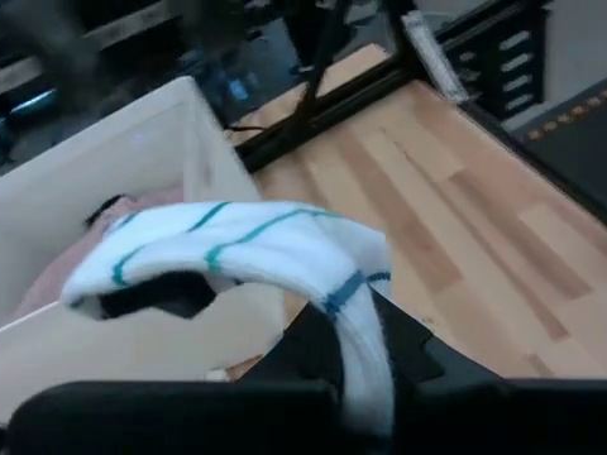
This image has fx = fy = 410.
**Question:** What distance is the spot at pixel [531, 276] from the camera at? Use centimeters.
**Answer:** 40.4

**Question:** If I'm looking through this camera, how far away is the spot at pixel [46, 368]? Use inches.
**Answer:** 15.6

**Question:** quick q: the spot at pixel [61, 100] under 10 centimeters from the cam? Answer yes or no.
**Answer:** No

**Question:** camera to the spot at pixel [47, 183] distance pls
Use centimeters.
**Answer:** 57.8

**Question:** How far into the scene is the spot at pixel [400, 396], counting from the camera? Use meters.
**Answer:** 0.061

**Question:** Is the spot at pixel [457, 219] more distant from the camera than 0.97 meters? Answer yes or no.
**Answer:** No

